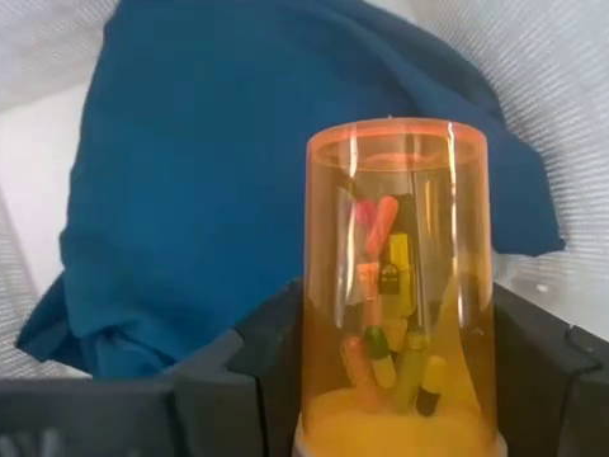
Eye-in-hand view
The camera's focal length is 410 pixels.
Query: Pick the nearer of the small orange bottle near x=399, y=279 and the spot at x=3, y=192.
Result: the small orange bottle near x=399, y=279
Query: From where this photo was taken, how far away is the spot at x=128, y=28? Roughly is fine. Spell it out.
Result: nine inches
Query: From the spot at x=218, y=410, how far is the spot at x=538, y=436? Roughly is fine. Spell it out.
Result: two inches
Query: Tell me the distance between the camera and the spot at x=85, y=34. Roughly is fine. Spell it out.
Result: ten inches
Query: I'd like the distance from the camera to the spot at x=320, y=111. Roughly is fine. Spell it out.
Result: eight inches
